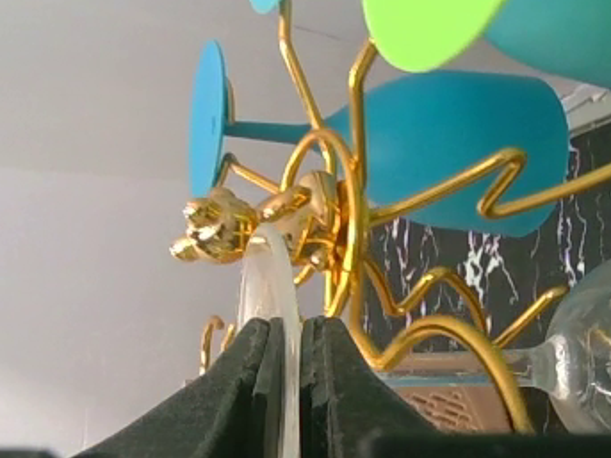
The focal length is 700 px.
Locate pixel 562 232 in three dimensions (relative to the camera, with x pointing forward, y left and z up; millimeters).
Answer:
(537, -199, -3)

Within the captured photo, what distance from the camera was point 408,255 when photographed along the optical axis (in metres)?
0.767

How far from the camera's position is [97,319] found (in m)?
0.789

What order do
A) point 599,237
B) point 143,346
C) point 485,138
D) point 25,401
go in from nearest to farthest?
point 485,138 → point 599,237 → point 25,401 → point 143,346

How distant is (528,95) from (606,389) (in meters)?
0.185

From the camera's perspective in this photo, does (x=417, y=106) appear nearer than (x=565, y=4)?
No

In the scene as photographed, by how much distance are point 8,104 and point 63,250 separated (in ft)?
0.730

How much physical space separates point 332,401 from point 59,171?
76.6 centimetres

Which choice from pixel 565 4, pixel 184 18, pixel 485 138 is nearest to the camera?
pixel 565 4

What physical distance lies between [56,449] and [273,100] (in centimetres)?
45.3

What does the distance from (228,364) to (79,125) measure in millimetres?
597

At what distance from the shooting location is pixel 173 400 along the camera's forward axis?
95 millimetres

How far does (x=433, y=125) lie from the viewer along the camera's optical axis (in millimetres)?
318

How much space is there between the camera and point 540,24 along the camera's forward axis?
25.4cm

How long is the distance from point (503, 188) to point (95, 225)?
65.1cm

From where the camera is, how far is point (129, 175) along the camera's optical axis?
81.9 centimetres

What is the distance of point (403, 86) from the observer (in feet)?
1.079

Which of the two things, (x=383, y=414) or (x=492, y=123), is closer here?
(x=383, y=414)

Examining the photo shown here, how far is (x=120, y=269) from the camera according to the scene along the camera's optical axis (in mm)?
805

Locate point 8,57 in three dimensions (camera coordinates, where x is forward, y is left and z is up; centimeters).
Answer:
(51.9, 21.6, 12.4)

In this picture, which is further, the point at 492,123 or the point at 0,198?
the point at 0,198

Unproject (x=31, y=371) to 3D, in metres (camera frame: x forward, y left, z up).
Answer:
(0.759, 0.296, -0.154)

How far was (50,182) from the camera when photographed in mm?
793
